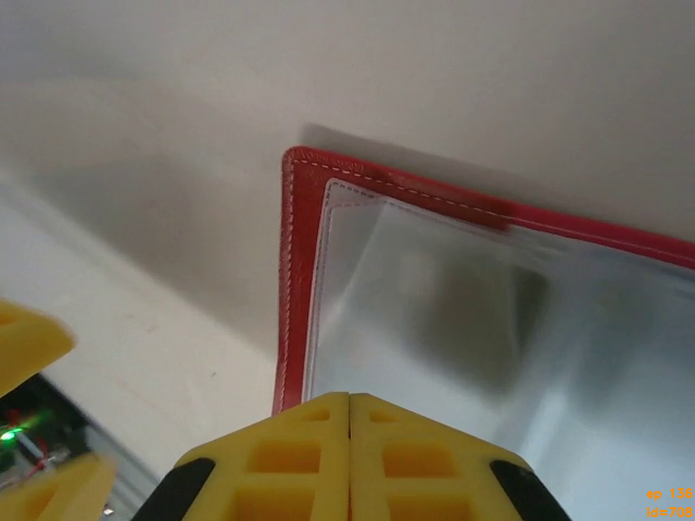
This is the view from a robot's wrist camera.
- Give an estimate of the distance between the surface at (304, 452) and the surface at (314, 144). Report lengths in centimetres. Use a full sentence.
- Measured in 3D, the distance from the surface at (304, 452) to the surface at (314, 144) is 7.5 centimetres.
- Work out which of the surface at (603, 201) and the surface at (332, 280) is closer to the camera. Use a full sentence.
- Between the surface at (603, 201) and the surface at (332, 280), the one that comes first in depth is the surface at (603, 201).
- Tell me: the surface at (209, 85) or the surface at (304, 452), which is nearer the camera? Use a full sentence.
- Of the surface at (209, 85) and the surface at (304, 452), the one in front from the camera's view is the surface at (304, 452).
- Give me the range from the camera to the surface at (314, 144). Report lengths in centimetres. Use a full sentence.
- In camera coordinates, the surface at (314, 144) has a depth of 11.3 centimetres.
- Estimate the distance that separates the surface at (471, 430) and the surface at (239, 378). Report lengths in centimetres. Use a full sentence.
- The distance from the surface at (471, 430) to the surface at (239, 378) is 9.1 centimetres.
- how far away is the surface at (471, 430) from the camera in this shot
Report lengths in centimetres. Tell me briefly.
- The surface at (471, 430) sits 11.7 centimetres from the camera.
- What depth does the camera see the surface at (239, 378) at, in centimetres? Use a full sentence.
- Seen from the camera, the surface at (239, 378) lies at a depth of 16.7 centimetres.
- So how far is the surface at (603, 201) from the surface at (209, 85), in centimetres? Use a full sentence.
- The 3D distance between the surface at (603, 201) and the surface at (209, 85) comes to 10.6 centimetres.
